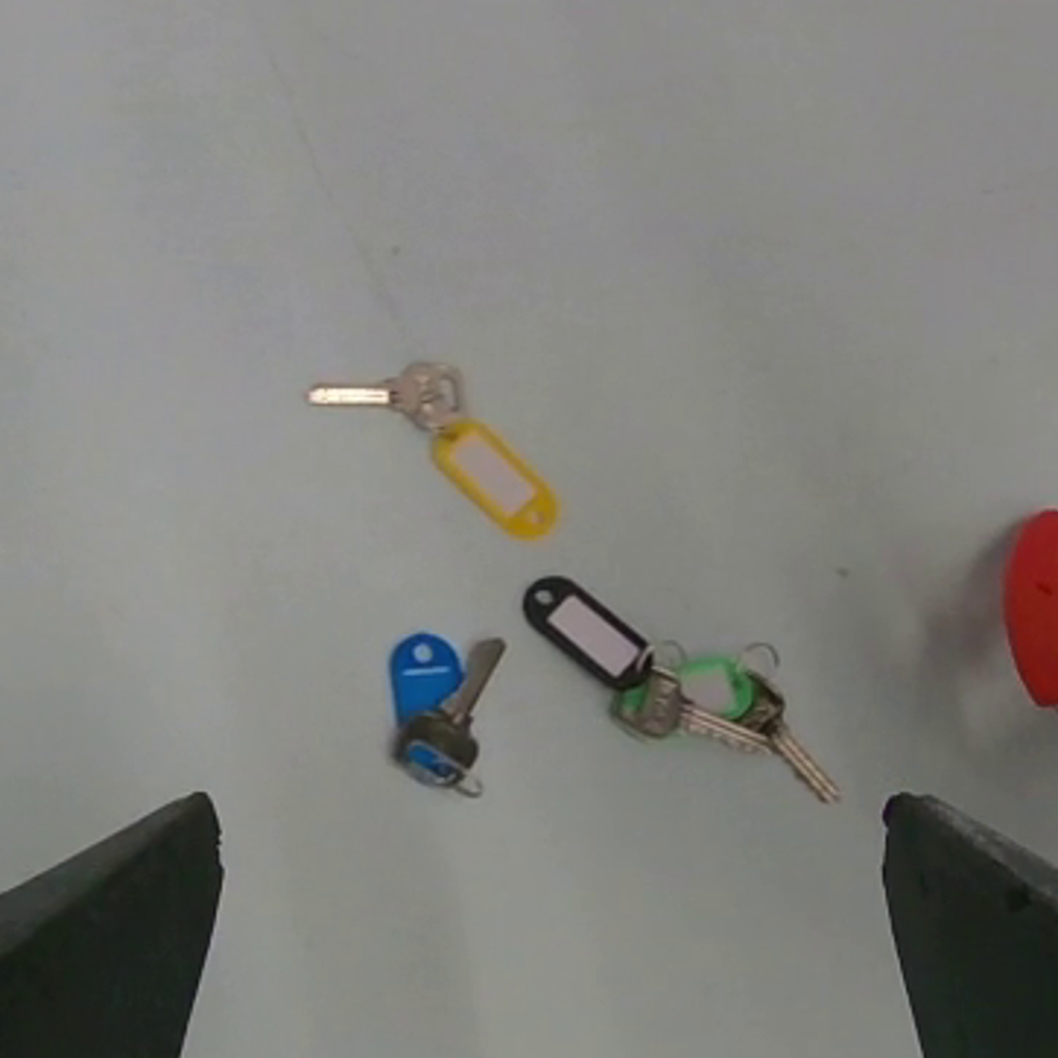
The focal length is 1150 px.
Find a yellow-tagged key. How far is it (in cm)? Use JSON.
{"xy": [474, 460], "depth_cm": 38.0}
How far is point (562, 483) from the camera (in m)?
0.390
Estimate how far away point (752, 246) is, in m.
0.449
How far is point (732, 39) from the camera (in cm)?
48.2
